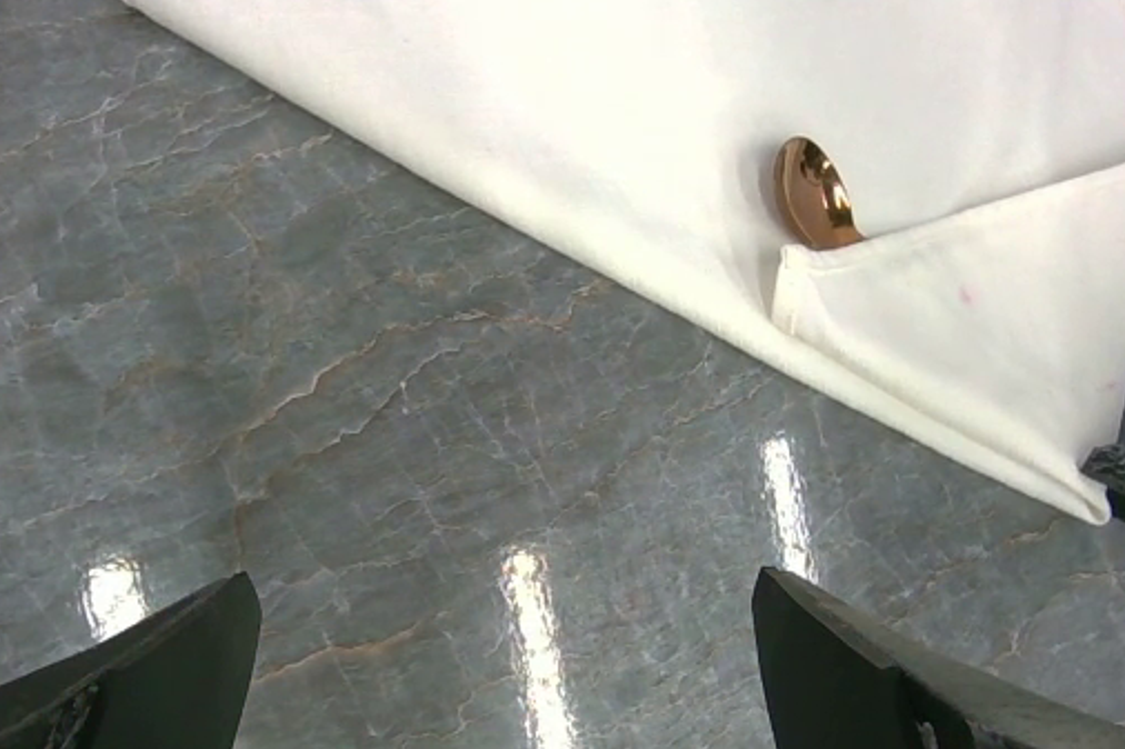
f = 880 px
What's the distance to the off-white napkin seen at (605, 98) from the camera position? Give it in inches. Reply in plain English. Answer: In this image, the depth of the off-white napkin seen at (605, 98) is roughly 14.0 inches.
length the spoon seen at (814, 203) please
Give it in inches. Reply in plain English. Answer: The estimated length of the spoon seen at (814, 203) is 1.9 inches.
